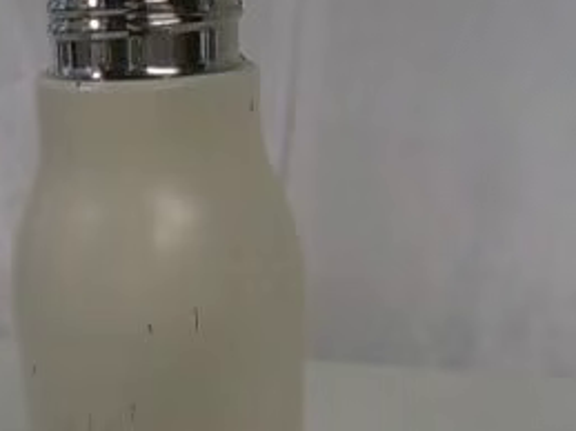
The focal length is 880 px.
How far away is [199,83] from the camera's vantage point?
17.0 centimetres

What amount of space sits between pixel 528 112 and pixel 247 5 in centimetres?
17.5

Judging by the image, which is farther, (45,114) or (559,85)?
(559,85)

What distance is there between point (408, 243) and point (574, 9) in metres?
0.16

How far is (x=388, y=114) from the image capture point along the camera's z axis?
55.5cm

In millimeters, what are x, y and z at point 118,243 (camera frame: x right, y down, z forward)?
(-32, 5, 167)

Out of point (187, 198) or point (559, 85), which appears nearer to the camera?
point (187, 198)

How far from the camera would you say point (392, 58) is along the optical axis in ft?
1.80

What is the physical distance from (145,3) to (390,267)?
16.56 inches

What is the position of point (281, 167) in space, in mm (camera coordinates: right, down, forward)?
(-6, -29, 570)

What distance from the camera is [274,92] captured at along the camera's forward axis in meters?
0.56

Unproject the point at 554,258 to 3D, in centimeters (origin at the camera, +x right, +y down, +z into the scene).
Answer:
(16.1, 2.9, 56.3)

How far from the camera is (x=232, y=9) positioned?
0.592ft

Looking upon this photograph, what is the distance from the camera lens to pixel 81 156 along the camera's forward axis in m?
0.17

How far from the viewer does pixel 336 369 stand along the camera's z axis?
54.7cm

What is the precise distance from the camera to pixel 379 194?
0.57 metres

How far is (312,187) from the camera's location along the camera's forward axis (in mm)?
570

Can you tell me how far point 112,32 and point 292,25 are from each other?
38.6cm

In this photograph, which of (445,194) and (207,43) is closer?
(207,43)

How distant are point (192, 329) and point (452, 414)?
1.144 feet

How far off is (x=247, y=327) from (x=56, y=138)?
5.4 cm
